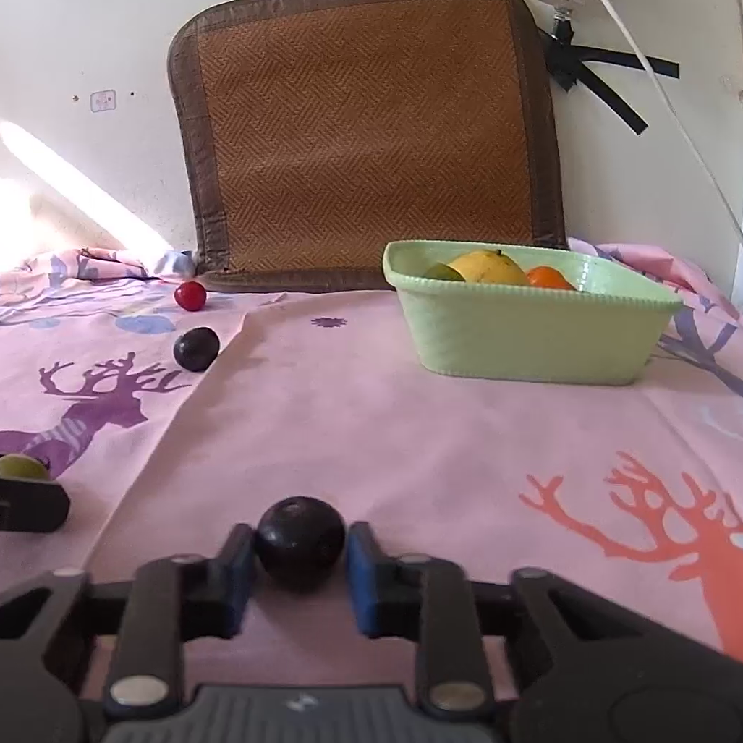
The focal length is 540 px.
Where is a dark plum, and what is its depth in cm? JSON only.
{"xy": [300, 540], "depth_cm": 13.9}
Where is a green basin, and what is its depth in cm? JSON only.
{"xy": [528, 336], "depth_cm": 25.5}
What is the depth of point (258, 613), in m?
0.146
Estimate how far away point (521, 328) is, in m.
0.252
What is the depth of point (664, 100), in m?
0.324
